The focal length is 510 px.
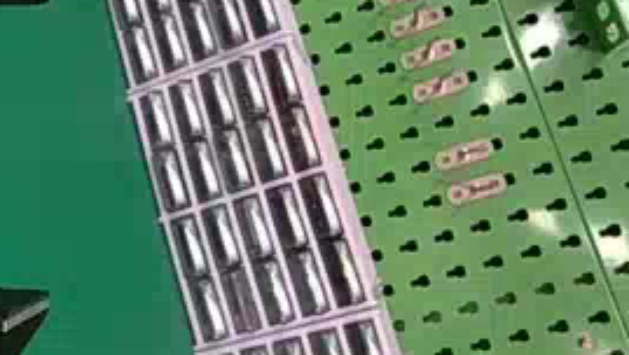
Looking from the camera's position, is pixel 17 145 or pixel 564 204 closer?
pixel 17 145

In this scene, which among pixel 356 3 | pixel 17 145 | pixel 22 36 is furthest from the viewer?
pixel 356 3

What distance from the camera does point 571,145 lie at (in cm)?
68.9

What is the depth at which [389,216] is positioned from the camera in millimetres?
726

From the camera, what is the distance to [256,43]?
60.2 centimetres

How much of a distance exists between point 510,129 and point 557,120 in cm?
6.0

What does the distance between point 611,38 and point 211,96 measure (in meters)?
0.502

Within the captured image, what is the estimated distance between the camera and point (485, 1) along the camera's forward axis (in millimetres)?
714

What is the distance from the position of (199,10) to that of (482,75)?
0.393m

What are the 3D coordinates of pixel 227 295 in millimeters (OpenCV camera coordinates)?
(-103, 139, 599)

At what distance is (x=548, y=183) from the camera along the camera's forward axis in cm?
69.2

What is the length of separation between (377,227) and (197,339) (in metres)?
0.287

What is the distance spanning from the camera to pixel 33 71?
18.64 inches

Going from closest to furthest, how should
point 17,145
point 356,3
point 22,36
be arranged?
point 17,145
point 22,36
point 356,3

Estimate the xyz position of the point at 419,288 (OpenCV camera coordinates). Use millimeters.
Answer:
(142, 152, 715)

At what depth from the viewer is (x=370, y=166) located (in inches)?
28.79

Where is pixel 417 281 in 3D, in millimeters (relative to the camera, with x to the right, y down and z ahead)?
(143, 145, 733)

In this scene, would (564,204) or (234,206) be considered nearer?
(234,206)

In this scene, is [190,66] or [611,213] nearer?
[190,66]

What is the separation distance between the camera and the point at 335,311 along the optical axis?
0.577 metres

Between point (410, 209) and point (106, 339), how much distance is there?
426 millimetres

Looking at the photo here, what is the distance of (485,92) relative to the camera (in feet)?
2.323
